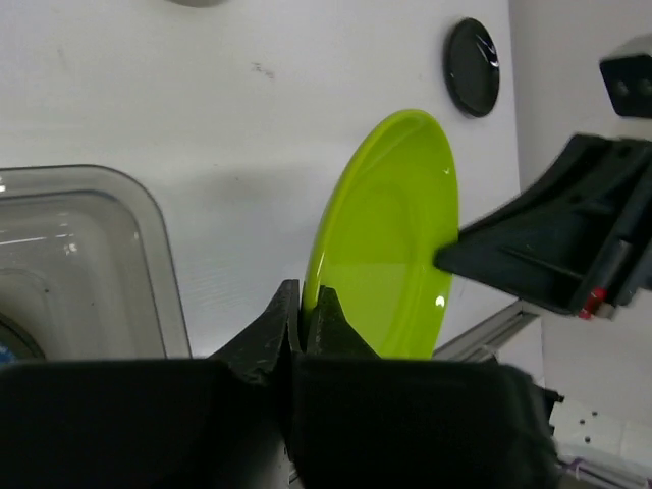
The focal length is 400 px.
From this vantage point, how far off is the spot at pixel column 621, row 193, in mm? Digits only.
210
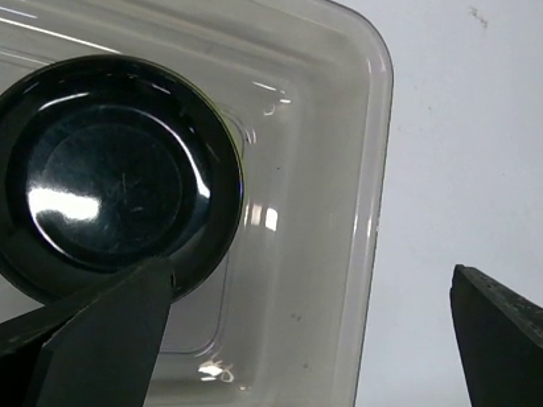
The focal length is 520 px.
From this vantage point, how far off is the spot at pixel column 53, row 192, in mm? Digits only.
314
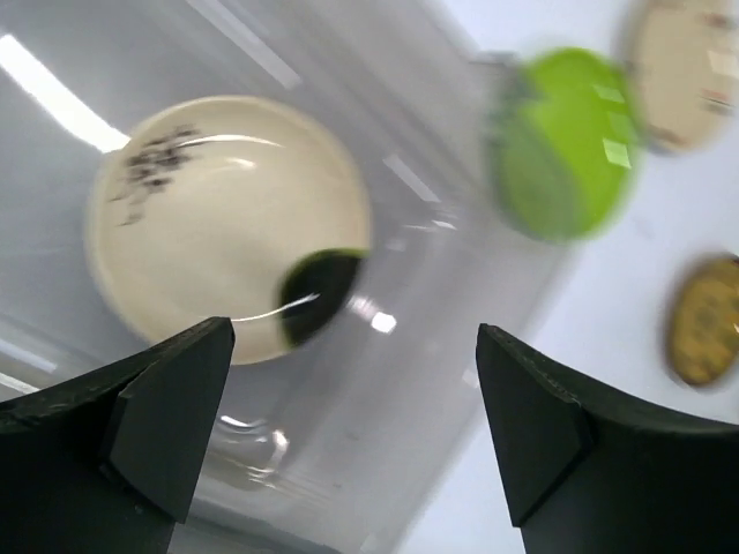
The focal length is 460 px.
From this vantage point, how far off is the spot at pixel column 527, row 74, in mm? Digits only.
350
